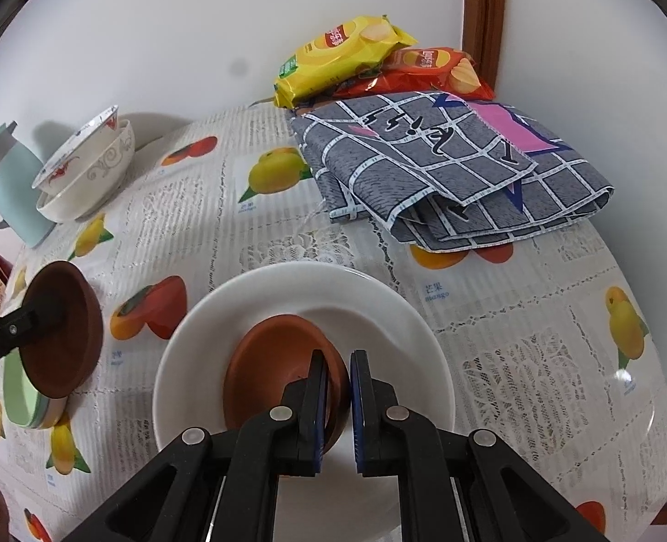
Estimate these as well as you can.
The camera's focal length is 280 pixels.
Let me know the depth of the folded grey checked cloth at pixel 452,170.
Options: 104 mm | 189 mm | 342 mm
189 mm
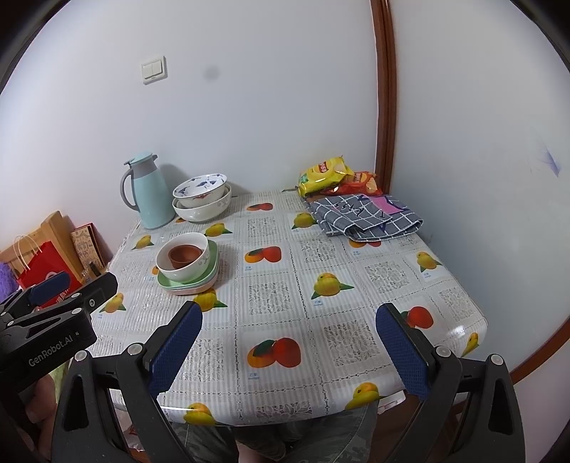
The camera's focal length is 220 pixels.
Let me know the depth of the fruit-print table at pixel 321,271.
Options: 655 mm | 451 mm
451 mm
